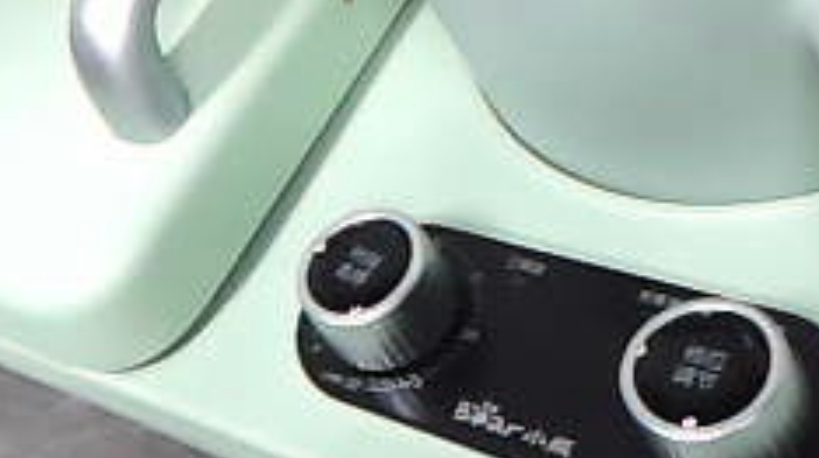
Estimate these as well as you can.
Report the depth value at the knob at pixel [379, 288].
~351 mm
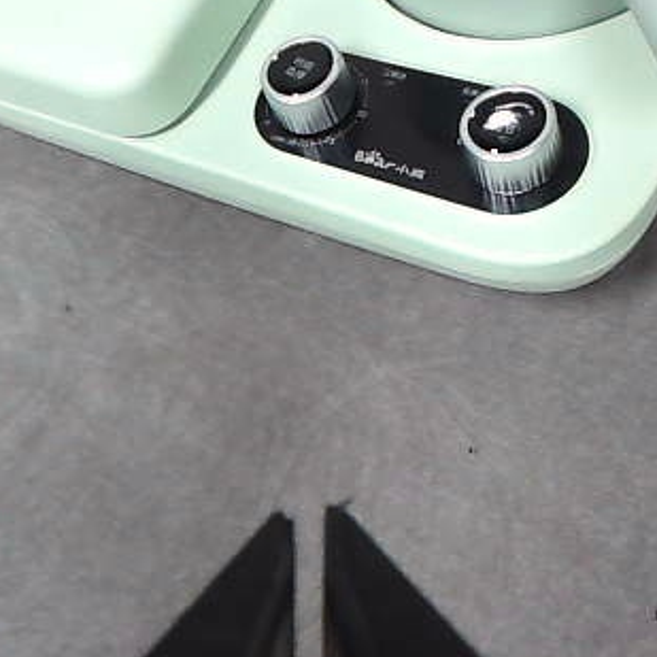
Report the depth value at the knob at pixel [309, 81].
~358 mm
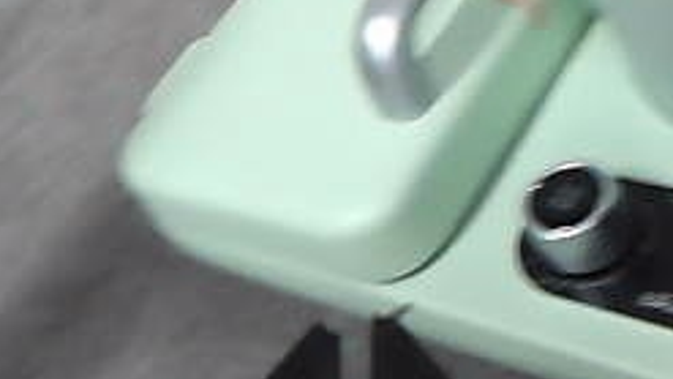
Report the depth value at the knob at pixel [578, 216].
~389 mm
